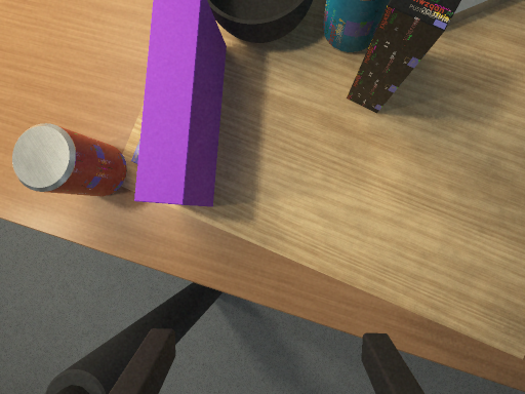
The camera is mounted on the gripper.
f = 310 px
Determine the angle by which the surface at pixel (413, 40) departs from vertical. 0 deg
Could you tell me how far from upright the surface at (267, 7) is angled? 90 deg
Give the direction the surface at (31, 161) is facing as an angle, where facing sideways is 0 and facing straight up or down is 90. 90 deg
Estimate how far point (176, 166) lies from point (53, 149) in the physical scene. 13.8 centimetres
